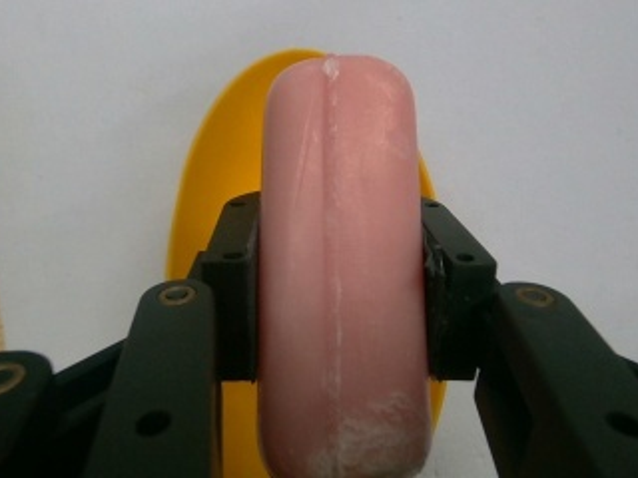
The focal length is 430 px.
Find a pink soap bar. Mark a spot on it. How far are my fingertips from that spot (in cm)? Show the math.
Where the fingertips would meet: pixel (322, 220), depth: about 10.8 cm
Pink soap bar: pixel (341, 333), depth: about 7.4 cm
Forward = object depth - fingertip depth = 7.4 - 10.8 = -3.4 cm
Right of the fingertips: about 0.2 cm
Down from the fingertips: about 2.1 cm
Distance = sqrt(forward^2 + right^2 + down^2) = sqrt((-3.4)^2 + 0.2^2 + 2.1^2) = 4.0 cm
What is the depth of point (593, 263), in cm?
16.8
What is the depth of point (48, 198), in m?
0.173
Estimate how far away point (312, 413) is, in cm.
7.2
